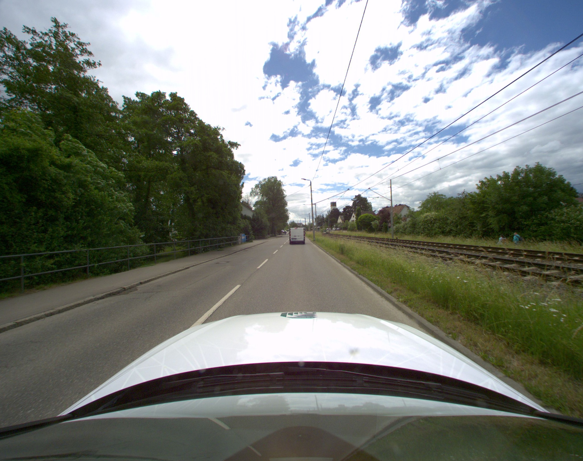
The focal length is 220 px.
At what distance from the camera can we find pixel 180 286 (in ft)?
21.7

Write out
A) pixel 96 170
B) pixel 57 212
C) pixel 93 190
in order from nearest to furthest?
1. pixel 57 212
2. pixel 93 190
3. pixel 96 170

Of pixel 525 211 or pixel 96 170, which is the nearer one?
pixel 96 170

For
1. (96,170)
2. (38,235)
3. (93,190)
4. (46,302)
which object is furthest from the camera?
(96,170)

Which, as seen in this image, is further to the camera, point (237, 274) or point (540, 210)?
point (540, 210)

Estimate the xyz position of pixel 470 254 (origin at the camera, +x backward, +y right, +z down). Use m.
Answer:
(-10.59, 8.48, 1.19)

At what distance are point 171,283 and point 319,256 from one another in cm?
789

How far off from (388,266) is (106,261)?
1100 centimetres

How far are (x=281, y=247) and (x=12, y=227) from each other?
658 inches

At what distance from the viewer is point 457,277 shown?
142 inches

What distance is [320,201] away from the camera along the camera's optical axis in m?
31.7

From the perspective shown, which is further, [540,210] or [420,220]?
[420,220]

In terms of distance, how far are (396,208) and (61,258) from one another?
8157cm

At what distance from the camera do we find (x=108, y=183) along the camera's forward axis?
10231 millimetres

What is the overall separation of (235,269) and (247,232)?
1083 inches

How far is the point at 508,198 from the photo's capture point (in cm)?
2021

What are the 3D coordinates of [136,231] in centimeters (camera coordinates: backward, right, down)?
(-1149, -836, 14)

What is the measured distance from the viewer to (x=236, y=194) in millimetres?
19533

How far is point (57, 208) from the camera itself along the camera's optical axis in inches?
305

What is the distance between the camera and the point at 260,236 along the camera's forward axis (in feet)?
178

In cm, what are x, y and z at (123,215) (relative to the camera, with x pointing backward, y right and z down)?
(-1074, -846, -68)

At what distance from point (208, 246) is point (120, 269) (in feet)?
35.6

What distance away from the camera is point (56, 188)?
717 cm
